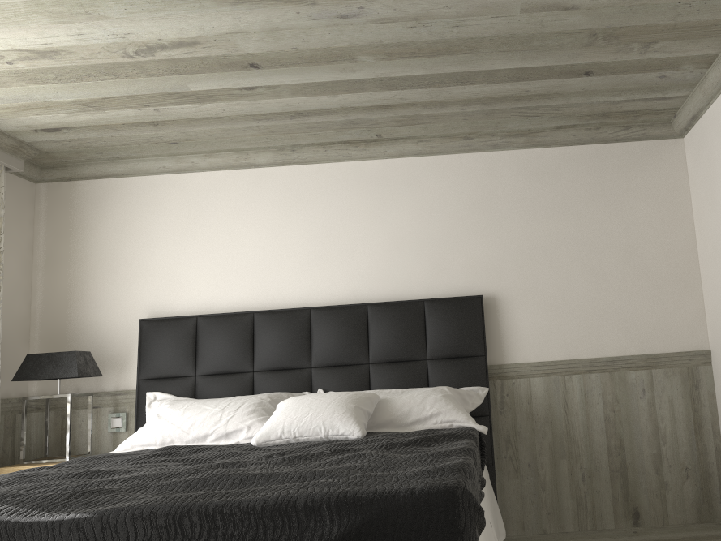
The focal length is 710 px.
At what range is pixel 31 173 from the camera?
552cm

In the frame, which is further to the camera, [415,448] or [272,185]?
[272,185]

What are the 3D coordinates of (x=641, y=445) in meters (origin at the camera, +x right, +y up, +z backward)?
(1.90, -1.20, -4.64)

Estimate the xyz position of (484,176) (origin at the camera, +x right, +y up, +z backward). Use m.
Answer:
(0.90, 0.69, -5.10)

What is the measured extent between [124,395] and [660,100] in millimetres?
4203

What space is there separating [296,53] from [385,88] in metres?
0.66

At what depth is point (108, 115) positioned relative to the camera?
460 centimetres

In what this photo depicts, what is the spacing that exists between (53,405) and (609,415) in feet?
12.7

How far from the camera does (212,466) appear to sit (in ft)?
10.1

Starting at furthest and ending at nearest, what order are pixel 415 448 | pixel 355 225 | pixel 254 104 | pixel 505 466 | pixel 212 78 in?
pixel 355 225, pixel 505 466, pixel 254 104, pixel 212 78, pixel 415 448

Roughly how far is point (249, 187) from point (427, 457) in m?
3.14

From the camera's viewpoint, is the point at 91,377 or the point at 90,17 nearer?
the point at 90,17

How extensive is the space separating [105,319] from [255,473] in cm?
315

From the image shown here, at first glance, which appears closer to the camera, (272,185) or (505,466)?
(505,466)

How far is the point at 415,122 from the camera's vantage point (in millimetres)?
4765

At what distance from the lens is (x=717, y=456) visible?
4542mm

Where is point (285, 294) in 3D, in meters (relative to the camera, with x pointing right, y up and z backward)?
(-0.52, -0.17, -5.23)

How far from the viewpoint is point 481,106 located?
4.50 metres

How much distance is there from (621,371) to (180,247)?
3279mm

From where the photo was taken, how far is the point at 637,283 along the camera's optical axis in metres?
4.80

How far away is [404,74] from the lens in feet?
13.1

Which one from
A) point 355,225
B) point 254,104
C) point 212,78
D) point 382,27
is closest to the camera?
point 382,27

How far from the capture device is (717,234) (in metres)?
4.31
